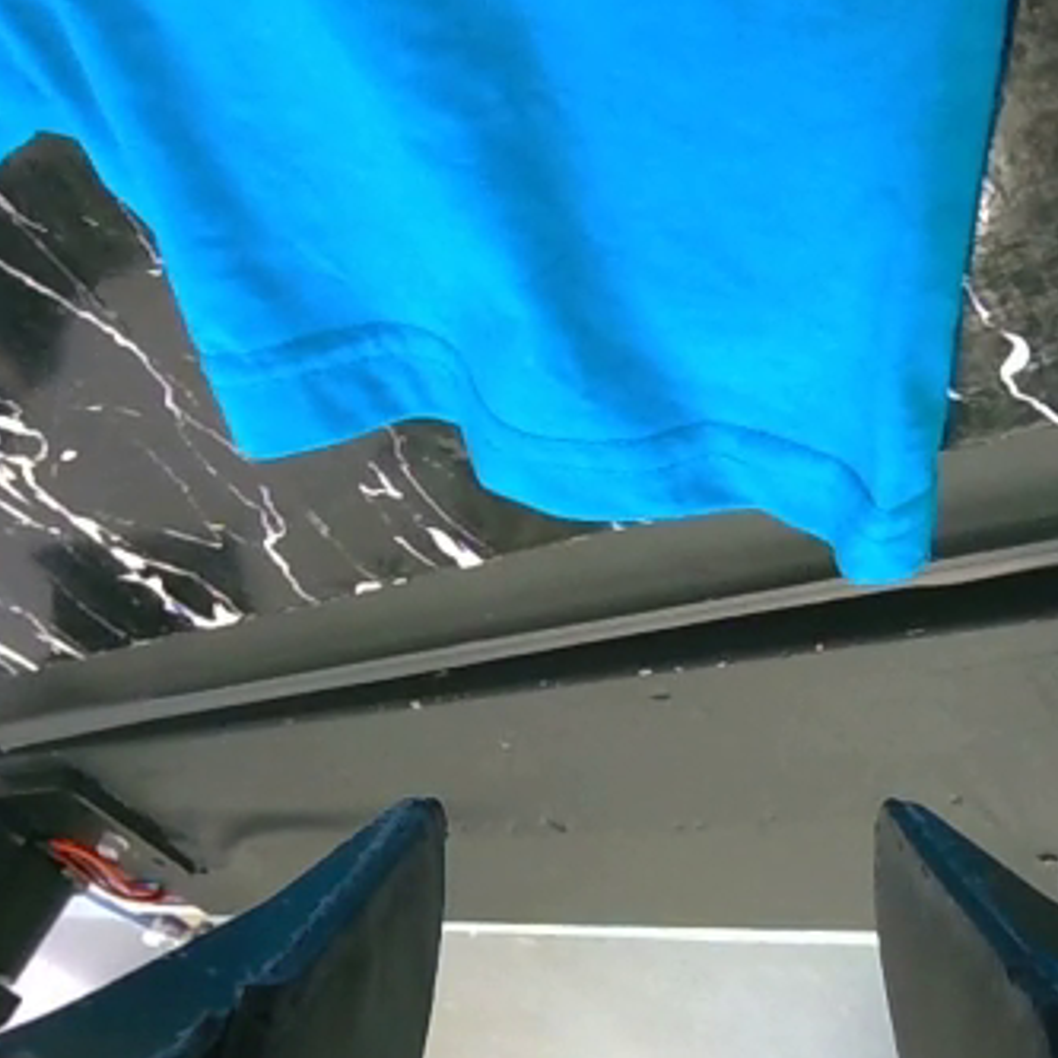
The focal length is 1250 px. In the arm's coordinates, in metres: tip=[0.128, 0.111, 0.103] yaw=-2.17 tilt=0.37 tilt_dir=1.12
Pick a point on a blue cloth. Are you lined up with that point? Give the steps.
Blue cloth: at (598, 179)
Where the gripper would land: (855, 371)
Error right in the image ≈ -0.044 m
Error up in the image ≈ 0.025 m
Image right, in the arm's axes = (cos(yaw), sin(yaw)) = (cos(-2.17), sin(-2.17)) = (-0.564, -0.826)
Image up, in the arm's axes = (-sin(yaw), cos(yaw)) = (0.826, -0.564)
Move = error right × image right + error up × image up = -0.044 × (-0.564, -0.826) + 0.025 × (0.826, -0.564) = (0.045, 0.022) m
Target = tip + move = (0.128, 0.111) + (0.045, 0.022) = (0.173, 0.133) m
Distance to move = √(0.045² + 0.022²) = 0.050 m
Lined up (within 0.02 m)? 0.050 ≥ 0.02, so no
